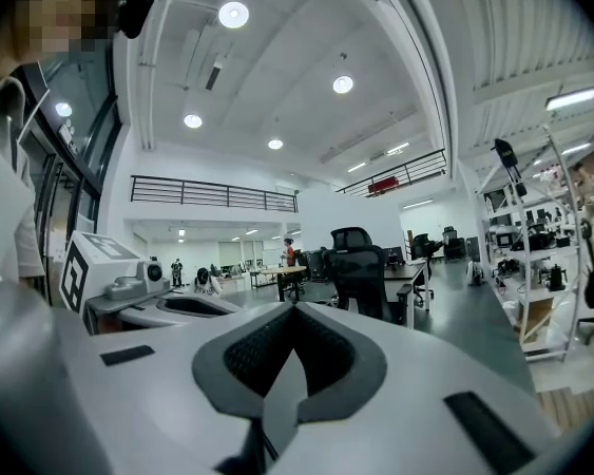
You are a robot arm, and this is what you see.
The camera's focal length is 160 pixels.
(1) What distance separates the point at column 372, row 113 from the camera, in centimeters?
Solution: 490cm
(2) Is a railed balcony in the frame? True or false?
Solution: true
(3) how far away is the point at column 250, row 243 from the camera in this shot
Report lengths in centimeters.
Solution: 926cm
